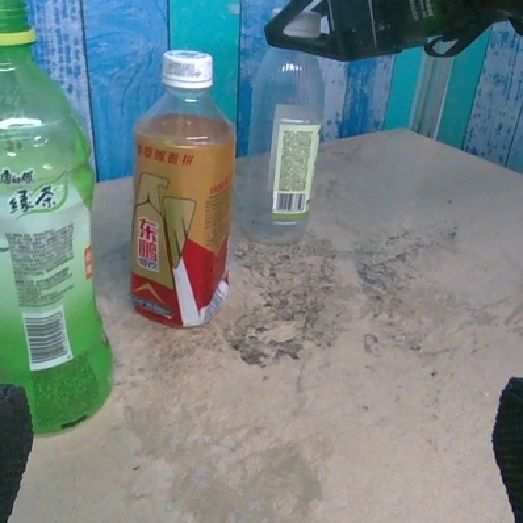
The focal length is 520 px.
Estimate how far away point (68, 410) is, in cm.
27.4
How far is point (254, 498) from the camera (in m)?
0.258
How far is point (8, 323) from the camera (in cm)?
24.3
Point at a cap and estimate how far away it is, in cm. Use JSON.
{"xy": [187, 66], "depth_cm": 29.7}
